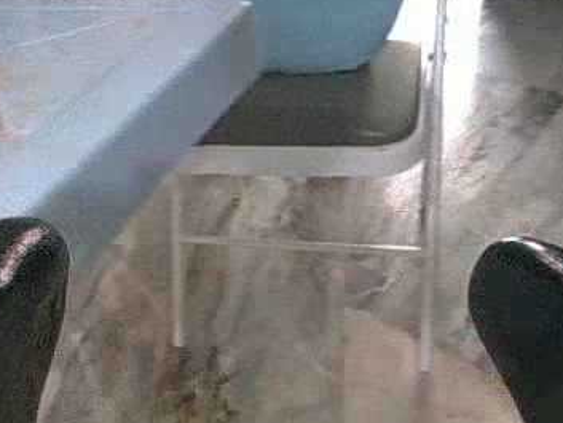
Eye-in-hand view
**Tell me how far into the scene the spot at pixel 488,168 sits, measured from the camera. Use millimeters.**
1432 mm

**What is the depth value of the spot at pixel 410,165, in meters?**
0.84 m

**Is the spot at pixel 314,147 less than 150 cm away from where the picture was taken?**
Yes

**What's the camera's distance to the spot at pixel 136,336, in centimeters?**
115 cm

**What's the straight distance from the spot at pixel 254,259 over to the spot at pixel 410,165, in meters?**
0.51 m

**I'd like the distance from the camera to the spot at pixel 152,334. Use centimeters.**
115 cm

